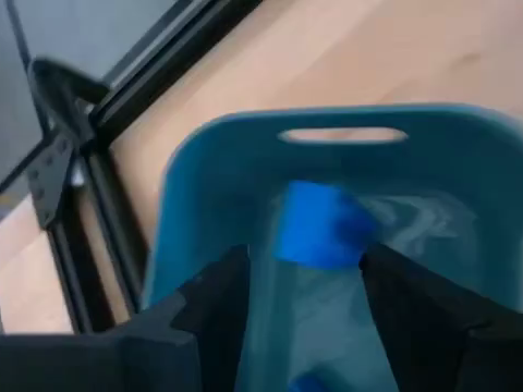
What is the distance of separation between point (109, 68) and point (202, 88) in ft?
5.099

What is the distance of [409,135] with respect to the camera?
4.90 inches

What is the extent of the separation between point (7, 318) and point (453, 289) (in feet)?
1.266

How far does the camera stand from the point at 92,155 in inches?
10.75

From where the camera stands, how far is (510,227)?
13.9 centimetres

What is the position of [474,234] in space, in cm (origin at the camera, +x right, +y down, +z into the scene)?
(10.1, 1.8, 16.3)

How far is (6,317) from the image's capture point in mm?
330

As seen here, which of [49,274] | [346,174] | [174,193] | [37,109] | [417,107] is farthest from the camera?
[37,109]

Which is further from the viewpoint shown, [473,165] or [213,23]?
[213,23]

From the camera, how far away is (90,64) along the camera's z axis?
164.7 cm

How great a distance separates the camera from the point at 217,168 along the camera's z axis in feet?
0.527

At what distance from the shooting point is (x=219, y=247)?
0.580 feet

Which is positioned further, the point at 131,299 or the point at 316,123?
the point at 131,299

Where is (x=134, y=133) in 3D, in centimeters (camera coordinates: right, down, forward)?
(-9.8, -4.9, 27.7)

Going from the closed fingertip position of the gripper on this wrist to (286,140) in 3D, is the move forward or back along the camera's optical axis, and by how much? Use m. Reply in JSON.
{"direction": "forward", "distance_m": 0.038}

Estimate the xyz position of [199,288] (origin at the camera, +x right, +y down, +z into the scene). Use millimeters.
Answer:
(-13, 19, 74)

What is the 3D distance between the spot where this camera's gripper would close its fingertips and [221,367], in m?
0.045

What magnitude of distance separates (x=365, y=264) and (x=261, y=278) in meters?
0.111

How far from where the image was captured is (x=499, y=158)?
0.112 meters

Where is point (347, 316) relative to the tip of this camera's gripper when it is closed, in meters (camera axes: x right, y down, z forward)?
(0.031, 0.044, 0.077)

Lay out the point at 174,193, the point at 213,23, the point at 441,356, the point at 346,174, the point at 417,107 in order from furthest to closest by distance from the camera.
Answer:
the point at 213,23 > the point at 346,174 > the point at 174,193 > the point at 417,107 > the point at 441,356

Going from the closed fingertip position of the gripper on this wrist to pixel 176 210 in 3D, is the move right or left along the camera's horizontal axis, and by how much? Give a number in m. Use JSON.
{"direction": "left", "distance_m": 0.051}

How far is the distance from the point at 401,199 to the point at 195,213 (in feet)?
0.341

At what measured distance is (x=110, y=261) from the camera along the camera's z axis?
0.255m

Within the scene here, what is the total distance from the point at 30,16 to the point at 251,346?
7.858ft

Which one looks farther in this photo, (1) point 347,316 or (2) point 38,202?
(2) point 38,202

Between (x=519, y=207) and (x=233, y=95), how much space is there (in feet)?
0.584
